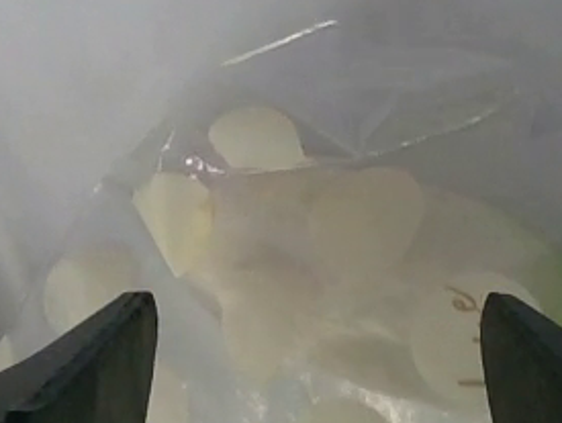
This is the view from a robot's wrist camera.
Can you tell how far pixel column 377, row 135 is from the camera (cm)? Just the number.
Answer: 24.0
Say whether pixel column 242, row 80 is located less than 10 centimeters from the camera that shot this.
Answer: Nope.
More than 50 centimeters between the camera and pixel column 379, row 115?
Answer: Nope.
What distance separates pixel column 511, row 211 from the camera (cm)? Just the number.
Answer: 22.4
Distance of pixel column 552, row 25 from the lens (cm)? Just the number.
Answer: 21.2
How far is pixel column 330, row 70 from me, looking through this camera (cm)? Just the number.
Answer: 24.4
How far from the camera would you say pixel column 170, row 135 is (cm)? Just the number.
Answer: 27.3
